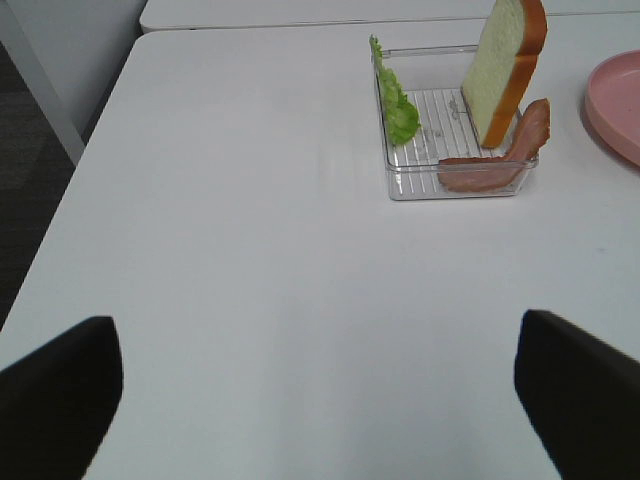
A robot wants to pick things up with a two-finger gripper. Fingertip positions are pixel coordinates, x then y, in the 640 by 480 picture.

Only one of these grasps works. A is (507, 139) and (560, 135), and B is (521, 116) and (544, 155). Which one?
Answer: A

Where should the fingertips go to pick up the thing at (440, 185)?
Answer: [[510, 133], [554, 147]]

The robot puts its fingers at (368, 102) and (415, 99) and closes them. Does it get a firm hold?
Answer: Yes

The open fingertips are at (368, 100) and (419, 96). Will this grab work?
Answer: Yes

